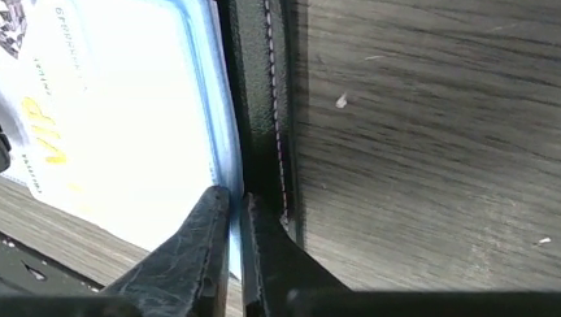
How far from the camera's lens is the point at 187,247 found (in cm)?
10.1

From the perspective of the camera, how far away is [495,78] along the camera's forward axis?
102 mm

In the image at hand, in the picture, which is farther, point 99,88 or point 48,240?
point 48,240

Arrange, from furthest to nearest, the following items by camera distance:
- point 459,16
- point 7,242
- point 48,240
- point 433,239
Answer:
point 7,242, point 48,240, point 433,239, point 459,16

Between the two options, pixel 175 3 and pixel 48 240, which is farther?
pixel 48 240

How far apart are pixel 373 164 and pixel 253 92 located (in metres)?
0.03

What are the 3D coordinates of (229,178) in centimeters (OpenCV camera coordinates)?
(-1.3, 0.5, 13.8)

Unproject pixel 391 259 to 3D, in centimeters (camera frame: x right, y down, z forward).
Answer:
(2.7, 2.5, 14.3)

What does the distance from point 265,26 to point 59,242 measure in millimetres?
172

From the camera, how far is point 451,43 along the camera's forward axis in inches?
4.00

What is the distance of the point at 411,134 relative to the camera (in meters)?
0.12

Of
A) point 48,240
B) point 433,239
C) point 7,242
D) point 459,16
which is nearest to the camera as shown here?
point 459,16

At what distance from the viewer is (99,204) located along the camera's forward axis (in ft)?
0.59

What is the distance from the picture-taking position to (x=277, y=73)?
11.8 cm

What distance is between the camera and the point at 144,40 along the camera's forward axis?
0.12 metres

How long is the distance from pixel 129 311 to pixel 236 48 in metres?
0.08

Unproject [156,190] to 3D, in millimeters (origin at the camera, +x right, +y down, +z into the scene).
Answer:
(-36, 9, 159)

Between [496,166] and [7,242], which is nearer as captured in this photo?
[496,166]

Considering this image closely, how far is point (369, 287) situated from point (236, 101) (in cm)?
6.5

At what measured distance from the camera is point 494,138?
0.358ft

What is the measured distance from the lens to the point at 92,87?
0.14 metres
